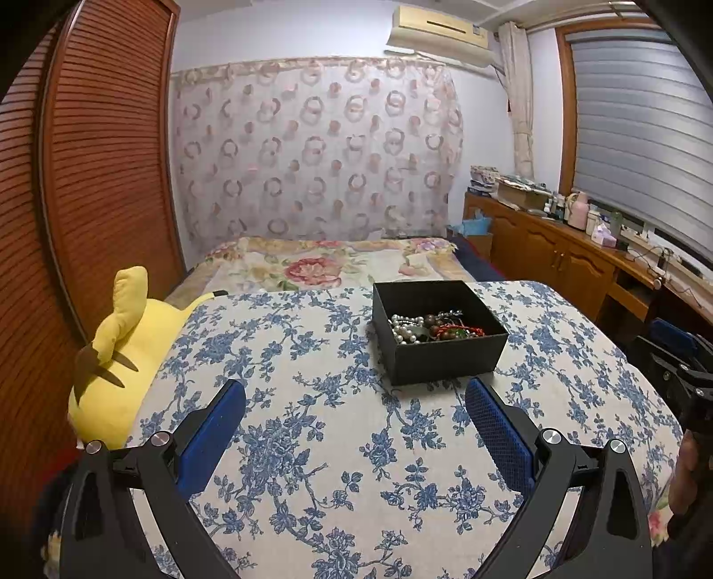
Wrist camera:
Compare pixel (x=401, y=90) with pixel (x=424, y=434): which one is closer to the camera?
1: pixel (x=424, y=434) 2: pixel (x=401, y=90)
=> 1
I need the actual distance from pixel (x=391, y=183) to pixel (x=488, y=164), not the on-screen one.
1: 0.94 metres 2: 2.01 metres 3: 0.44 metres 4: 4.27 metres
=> 1
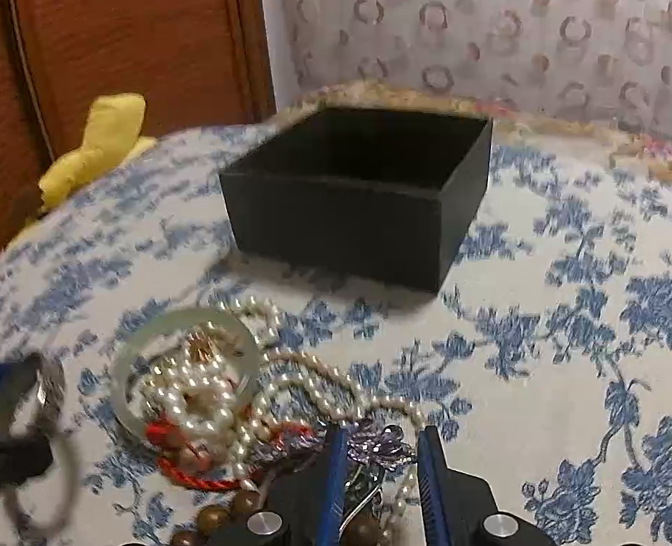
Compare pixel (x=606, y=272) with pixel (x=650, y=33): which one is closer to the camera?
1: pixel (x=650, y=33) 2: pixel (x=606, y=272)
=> 2
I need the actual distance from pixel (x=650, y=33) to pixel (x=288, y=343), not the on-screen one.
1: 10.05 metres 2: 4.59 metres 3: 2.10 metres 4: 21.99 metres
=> 3
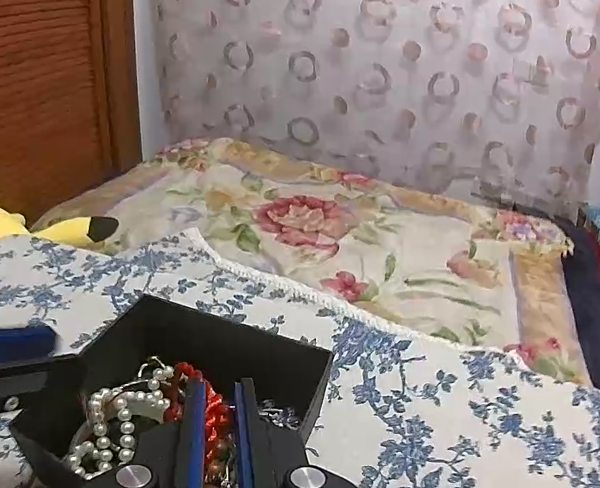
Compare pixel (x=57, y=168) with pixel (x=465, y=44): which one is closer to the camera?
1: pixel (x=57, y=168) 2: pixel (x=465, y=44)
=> 1
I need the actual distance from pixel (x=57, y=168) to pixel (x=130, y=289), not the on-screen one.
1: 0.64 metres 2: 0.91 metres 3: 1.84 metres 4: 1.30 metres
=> 2
